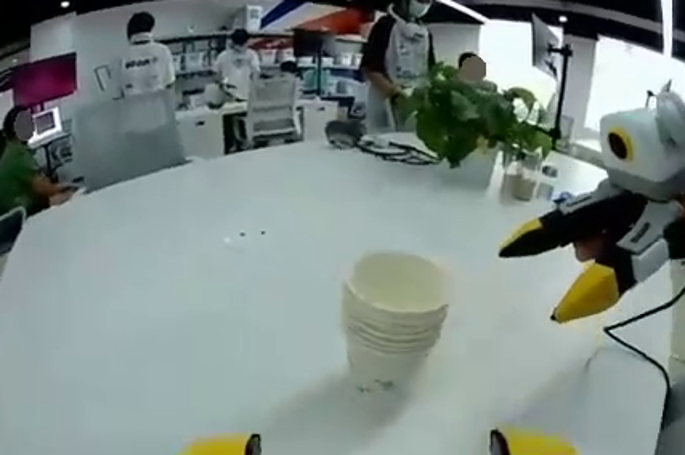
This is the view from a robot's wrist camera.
Before I do anything, I need to know how wide the cups at 395,318 is. Use centimeters.
It's about 7 centimeters across.

Could you tell me how long the cups at 395,318 is in the real world, in centimeters?
Approximately 10 centimeters.

What's the range from the camera to the white table at 140,327, in centimeters?
Depth: 32 centimeters.

Range to the cups at 395,318, in centimeters?
20 centimeters, roughly.

